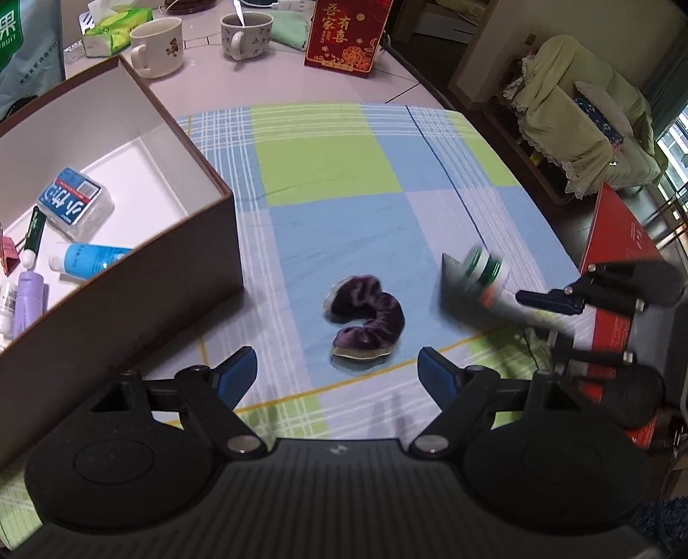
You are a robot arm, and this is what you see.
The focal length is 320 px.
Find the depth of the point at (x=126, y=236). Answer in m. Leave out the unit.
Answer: 0.252
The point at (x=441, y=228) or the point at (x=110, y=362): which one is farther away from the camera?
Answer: point at (x=441, y=228)
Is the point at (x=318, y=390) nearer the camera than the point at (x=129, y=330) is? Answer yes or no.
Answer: No
